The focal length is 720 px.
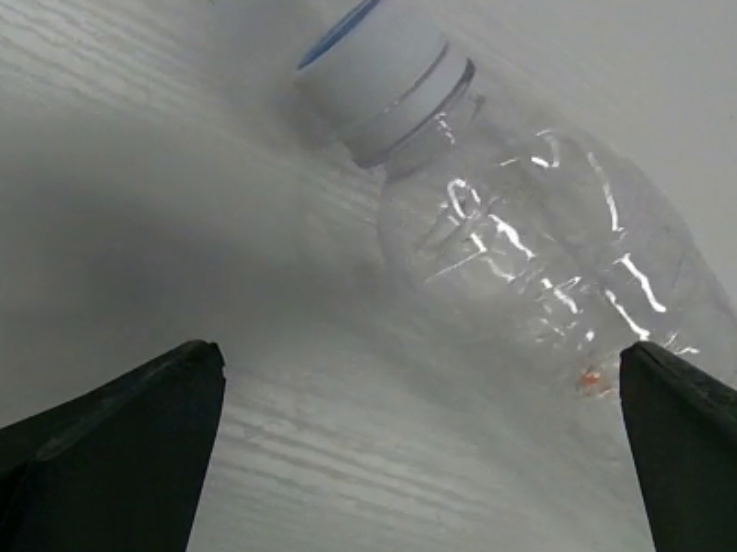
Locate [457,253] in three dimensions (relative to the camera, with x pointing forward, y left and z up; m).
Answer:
(0.192, -0.024, 0.006)

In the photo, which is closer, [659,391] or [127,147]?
[659,391]

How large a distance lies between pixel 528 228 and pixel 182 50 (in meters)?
0.100

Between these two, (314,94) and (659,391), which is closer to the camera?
(659,391)

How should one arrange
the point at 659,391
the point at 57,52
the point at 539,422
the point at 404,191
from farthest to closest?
the point at 539,422 → the point at 404,191 → the point at 57,52 → the point at 659,391

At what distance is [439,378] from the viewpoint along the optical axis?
19.8 centimetres

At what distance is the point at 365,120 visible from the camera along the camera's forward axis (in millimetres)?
175

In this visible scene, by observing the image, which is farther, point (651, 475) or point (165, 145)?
point (165, 145)

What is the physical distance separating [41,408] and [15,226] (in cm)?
4.0

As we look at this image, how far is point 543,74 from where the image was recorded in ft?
0.635

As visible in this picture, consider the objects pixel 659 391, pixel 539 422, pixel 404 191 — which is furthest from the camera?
pixel 539 422

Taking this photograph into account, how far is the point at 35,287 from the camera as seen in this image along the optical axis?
0.523 feet

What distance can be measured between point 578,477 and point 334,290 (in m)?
0.103

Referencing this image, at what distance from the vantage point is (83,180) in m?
0.159

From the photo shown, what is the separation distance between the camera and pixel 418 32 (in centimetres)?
17.5

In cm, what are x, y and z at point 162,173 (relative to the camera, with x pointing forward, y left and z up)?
(16.4, 4.5, 2.3)

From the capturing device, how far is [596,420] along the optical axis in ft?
0.721

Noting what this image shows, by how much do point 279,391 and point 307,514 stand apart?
3.5 cm

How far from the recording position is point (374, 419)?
0.632ft

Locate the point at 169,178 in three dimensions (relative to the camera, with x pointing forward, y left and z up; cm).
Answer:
(16.5, 4.4, 2.2)

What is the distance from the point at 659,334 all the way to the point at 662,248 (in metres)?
0.028

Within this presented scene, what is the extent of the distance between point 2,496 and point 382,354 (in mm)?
116

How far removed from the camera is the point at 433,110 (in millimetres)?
180
